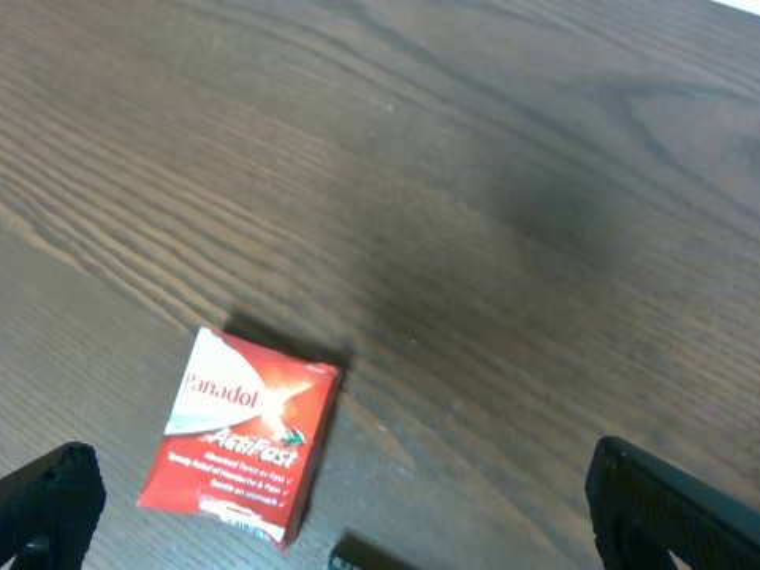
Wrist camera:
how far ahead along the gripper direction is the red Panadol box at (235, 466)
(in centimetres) about 9.8cm
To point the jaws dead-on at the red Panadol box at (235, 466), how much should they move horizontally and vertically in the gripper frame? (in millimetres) 42mm left; 99mm down
